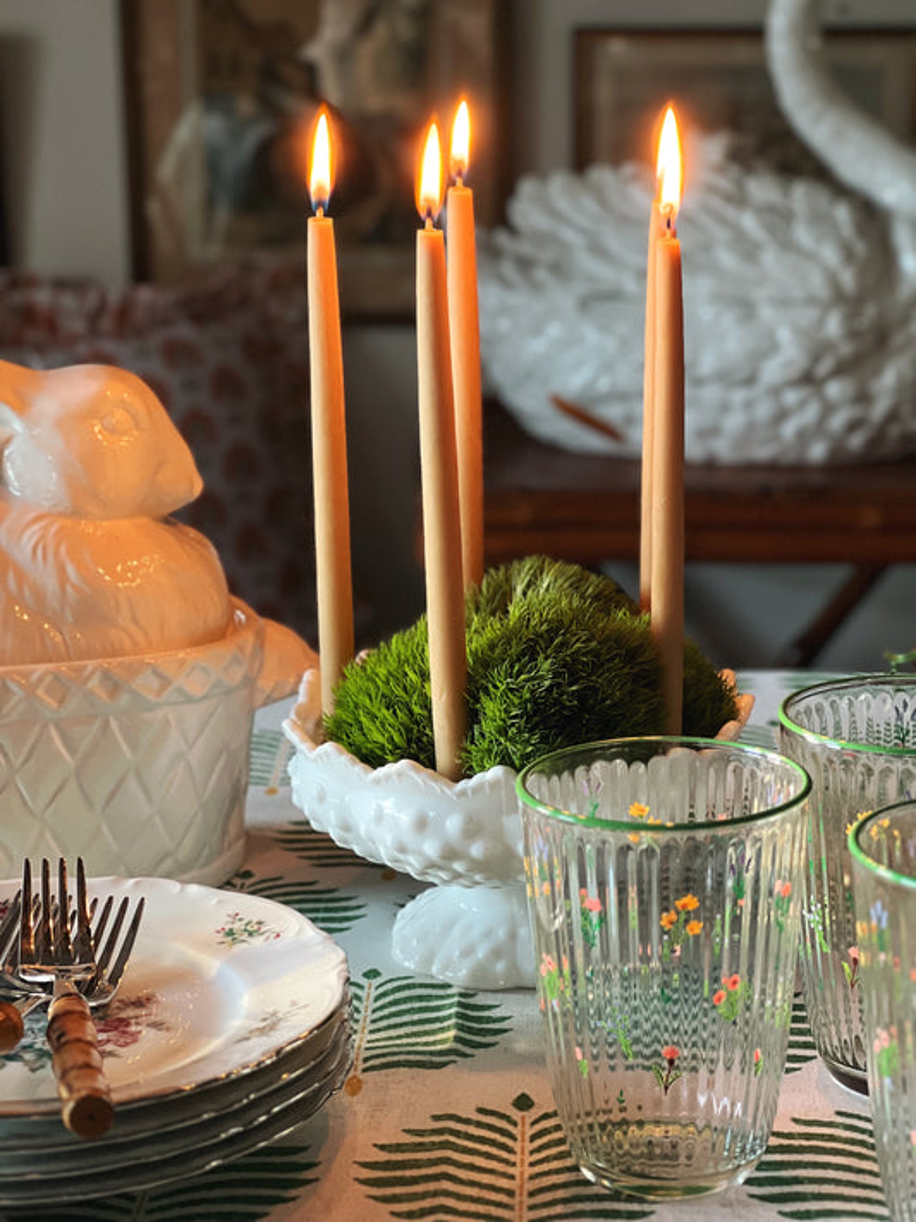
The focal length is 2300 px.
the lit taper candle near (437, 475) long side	198 millimeters
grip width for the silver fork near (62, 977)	27 millimeters
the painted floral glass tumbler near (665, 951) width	69 millimeters
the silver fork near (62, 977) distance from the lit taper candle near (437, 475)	187 millimeters
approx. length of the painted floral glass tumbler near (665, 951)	122 millimeters
